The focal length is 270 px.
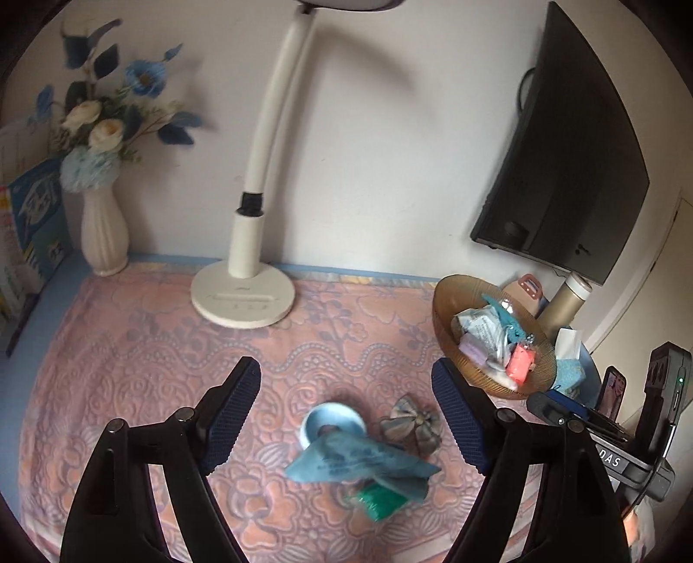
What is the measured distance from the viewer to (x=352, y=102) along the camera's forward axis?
1.075 feet

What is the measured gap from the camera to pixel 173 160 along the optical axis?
313 mm

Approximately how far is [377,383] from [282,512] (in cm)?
19.8

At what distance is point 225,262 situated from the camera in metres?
0.406

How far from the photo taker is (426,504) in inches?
8.04

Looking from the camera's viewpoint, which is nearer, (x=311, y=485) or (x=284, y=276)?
(x=311, y=485)

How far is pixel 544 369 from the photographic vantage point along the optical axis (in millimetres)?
352

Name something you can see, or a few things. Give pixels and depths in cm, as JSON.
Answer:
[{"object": "pink embossed cloth", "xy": [130, 347], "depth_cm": 24.2}, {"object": "green packet", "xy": [377, 500], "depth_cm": 18.2}]

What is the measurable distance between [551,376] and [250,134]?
60.5cm

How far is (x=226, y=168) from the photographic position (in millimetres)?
350

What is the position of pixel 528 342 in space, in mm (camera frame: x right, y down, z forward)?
(301, 87, 352)

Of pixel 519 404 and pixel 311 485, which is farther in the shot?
pixel 519 404

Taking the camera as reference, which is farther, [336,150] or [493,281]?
[493,281]

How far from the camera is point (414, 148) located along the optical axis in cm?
39.6

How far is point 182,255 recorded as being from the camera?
1.380 ft

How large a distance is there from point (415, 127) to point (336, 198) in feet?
0.603

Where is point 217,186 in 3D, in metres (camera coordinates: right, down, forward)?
(-0.199, -0.162, 0.363)

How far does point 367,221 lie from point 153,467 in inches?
19.02
